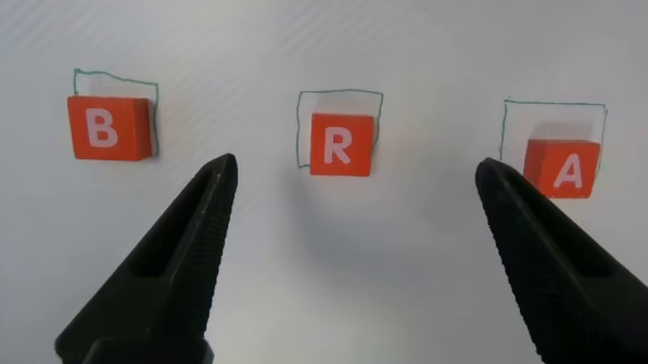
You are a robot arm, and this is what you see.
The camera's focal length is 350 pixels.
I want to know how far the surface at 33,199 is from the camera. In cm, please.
~18.1 centimeters.
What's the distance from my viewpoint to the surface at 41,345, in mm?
~201 millimeters.
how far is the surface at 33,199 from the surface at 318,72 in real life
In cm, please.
~16.2 centimeters.
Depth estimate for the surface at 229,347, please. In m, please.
~0.208 meters.
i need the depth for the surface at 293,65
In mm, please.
~171 millimeters.
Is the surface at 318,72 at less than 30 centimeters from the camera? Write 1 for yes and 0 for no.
1
